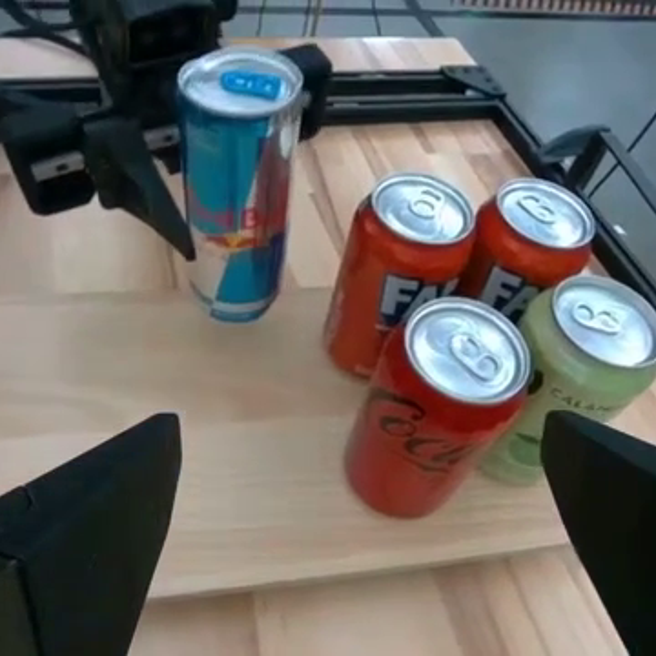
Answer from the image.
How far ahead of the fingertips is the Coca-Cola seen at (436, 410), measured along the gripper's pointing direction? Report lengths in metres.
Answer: Around 0.120 metres forward.
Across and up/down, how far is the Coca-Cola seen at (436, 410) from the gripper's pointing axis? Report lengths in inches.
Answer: Go 1.6 inches to the right and 2.4 inches down.
